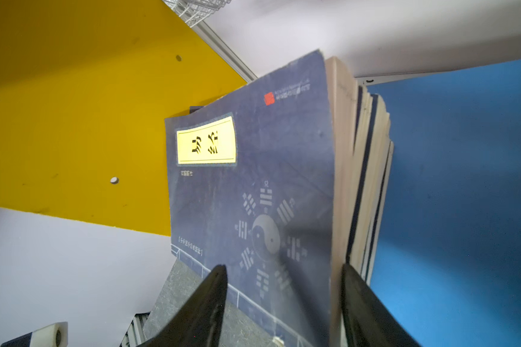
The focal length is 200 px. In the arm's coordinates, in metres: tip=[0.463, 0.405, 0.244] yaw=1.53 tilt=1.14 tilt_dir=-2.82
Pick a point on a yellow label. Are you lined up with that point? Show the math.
Yellow label: at (206, 143)
Going straight down, the gripper lands at: (281, 276)
Offset right in the image ≈ -0.056 m
Offset up in the image ≈ 0.086 m
Image right, in the arm's axes = (cos(yaw), sin(yaw)) = (cos(1.53), sin(1.53)) = (0.041, 0.999)
Image up, in the arm's axes = (-sin(yaw), cos(yaw)) = (-0.999, 0.041)
Move = offset right × image right + offset up × image up = -0.056 × (0.041, 0.999) + 0.086 × (-0.999, 0.041) = (-0.088, -0.052) m
New position = tip + move = (0.463, 0.405) + (-0.088, -0.052) = (0.375, 0.353) m
Length of the move = √((-0.088)² + (-0.052)²) = 0.102 m
Lined up (within 0.02 m)? 0.102 ≥ 0.02, so no
